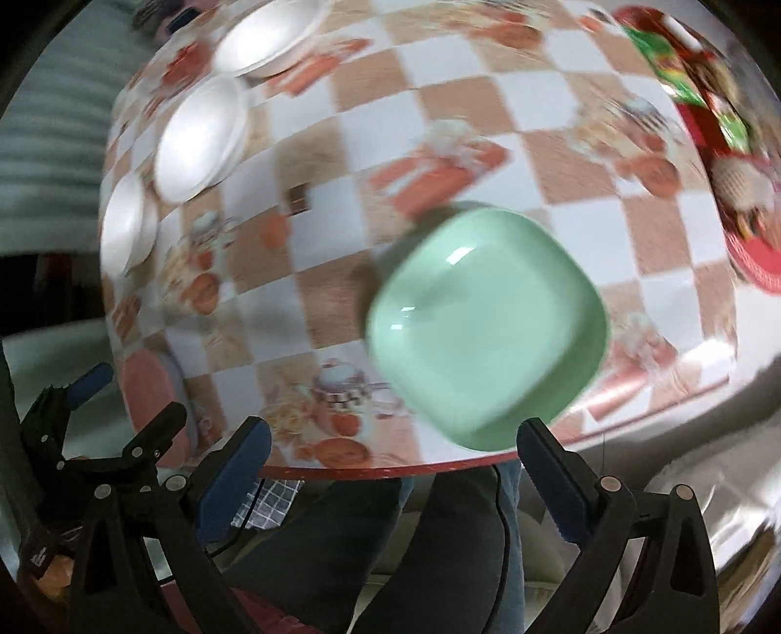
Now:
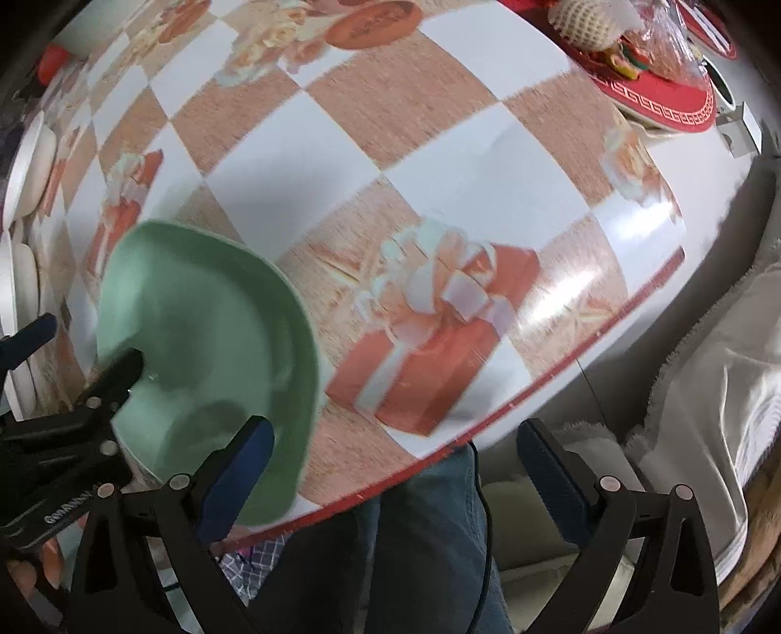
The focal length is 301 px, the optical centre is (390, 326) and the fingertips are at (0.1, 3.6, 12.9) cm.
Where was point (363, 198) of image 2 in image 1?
[625, 285]
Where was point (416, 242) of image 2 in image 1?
[639, 321]
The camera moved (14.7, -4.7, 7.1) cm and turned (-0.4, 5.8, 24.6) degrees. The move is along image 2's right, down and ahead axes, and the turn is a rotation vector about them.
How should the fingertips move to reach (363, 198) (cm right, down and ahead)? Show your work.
Same point in image 1: (625, 285)
Lens distortion: too large to triangulate
Depth ~ 12.2 cm
Right of the camera ~ -1.2 cm
Down from the camera ~ -5.6 cm
From the fingertips = (right, down, depth) - fingertips = (-1.2, -5.6, 12.2) - (0.1, 3.6, 12.9) = (-1.3, -9.2, -0.7) cm
If I closed now, would that point be between the fingertips? no
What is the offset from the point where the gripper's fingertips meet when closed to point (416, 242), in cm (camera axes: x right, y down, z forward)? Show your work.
Same point in image 1: (639, 321)
Lens distortion: too large to triangulate
Depth ~ 12.5 cm
Right of the camera = (x - centre x) * depth / focal length = (416 - 390) * 12.5 / 301 = 1.1 cm
Down from the camera = (y - centre y) * depth / focal length = (242 - 326) * 12.5 / 301 = -3.5 cm
From the fingertips = (right, down, depth) - fingertips = (1.1, -3.5, 12.5) - (0.1, 3.6, 12.9) = (1.0, -7.1, -0.4) cm
If I closed now, would that point be between the fingertips? no
